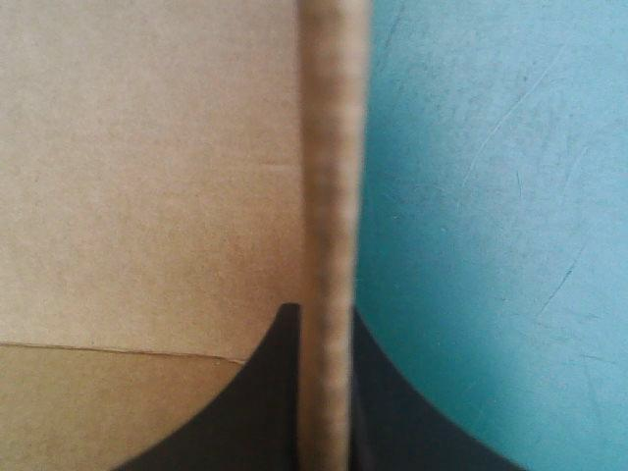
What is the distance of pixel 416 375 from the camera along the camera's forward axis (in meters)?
0.279

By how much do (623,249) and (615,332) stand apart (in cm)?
4.3

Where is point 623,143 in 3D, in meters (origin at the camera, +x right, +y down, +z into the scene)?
(0.161, -0.036, 0.254)

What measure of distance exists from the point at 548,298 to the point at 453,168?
86 mm

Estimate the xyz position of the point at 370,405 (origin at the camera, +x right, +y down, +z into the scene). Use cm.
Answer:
(0.9, 3.1, 7.7)

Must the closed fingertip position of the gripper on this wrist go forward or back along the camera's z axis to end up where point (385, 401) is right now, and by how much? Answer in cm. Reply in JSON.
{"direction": "back", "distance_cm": 4.5}

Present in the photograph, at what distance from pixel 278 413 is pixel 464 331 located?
220 millimetres

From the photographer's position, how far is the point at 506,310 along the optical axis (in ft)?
0.876

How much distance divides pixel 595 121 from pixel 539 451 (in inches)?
7.03

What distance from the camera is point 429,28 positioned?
0.914ft

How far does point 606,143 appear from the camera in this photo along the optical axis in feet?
0.840

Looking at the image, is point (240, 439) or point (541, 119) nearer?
point (240, 439)

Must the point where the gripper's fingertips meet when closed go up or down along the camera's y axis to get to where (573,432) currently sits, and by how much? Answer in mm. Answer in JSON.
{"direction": "down", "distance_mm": 84}

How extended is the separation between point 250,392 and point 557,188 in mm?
234

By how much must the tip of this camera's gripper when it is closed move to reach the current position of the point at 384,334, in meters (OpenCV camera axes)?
(0.040, 0.039, 0.161)

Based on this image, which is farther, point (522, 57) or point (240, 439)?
point (522, 57)

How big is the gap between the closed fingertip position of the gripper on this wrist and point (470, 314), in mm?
174

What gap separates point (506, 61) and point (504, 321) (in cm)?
14.3

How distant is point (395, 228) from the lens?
0.282 metres

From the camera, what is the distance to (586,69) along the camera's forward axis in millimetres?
259

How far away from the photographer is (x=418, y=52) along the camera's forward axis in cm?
28.0

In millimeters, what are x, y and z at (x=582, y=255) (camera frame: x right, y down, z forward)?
(142, 23, 258)

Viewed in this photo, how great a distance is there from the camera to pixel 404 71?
282 mm

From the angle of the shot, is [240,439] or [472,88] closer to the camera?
[240,439]

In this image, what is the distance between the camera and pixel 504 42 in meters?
0.269
